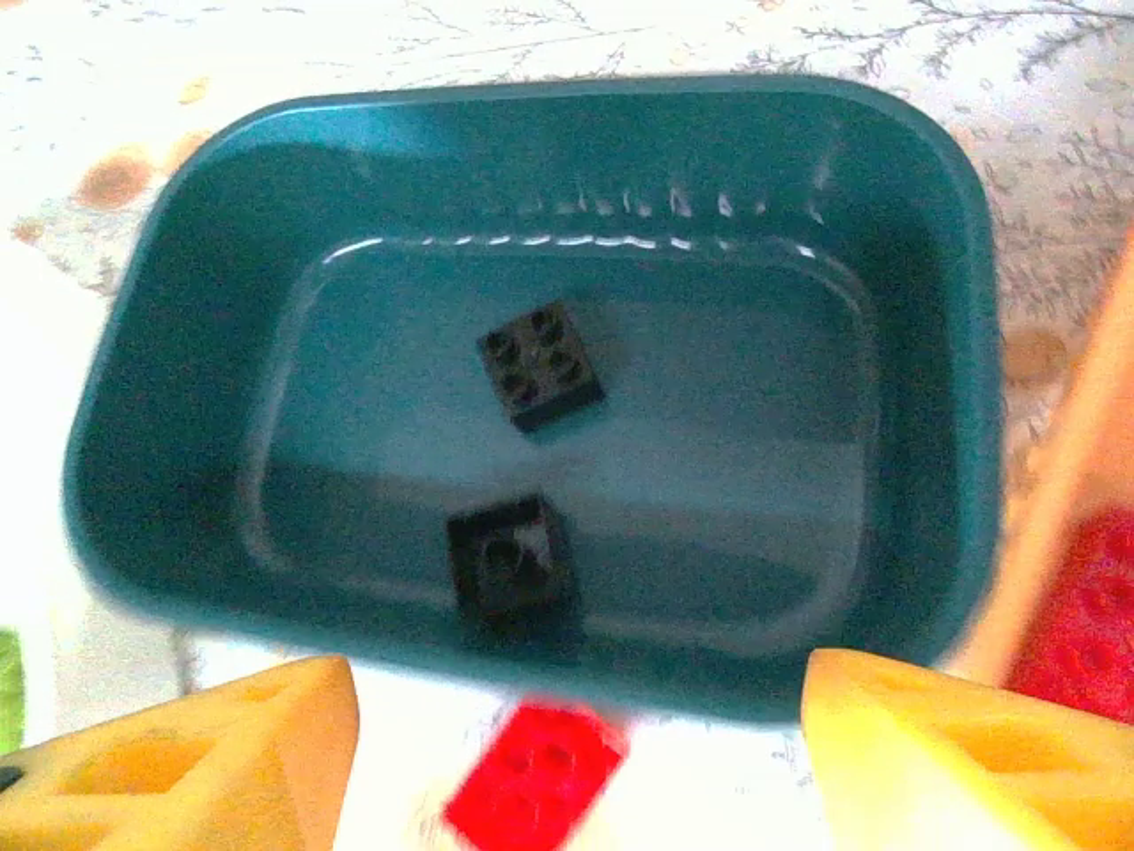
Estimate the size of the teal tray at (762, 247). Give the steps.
Actual size ≈ 24.3 cm
Edges: (84, 398), (998, 398)
Apparent size = 998 − 84 = 914 px
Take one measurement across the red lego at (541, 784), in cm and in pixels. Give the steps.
Actual size ≈ 3.0 cm
Edges: (491, 747), (584, 815)
Apparent size = √((584 − 491)² + (815 − 747)²) = 115 px
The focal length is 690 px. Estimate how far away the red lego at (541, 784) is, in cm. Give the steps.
Distance = focal length × actual size ÷ apparent size = 690 × 3.0 ÷ 115 = 18.0 cm
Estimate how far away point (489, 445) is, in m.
0.24
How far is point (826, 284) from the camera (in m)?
0.23
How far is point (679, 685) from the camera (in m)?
0.15
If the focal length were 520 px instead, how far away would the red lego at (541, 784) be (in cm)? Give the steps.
Distance = focal length × actual size ÷ apparent size = 520 × 3.0 ÷ 115 = 13.6 cm
